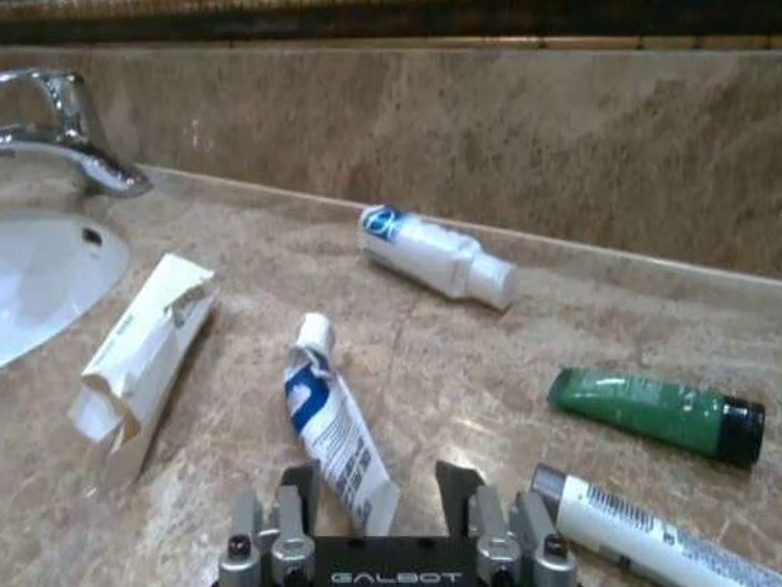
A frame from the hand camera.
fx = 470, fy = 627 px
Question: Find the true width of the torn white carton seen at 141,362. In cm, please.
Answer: That'd be about 5 centimeters.

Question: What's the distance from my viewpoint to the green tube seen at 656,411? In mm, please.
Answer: About 243 millimeters.

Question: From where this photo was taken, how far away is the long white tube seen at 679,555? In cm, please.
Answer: The long white tube seen at 679,555 sits about 19 centimeters away.

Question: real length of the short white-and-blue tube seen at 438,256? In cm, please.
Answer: 13 centimeters.

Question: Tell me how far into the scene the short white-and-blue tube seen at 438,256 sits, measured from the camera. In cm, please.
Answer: About 35 centimeters.

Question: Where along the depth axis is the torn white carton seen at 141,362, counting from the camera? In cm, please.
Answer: The depth is 27 centimeters.

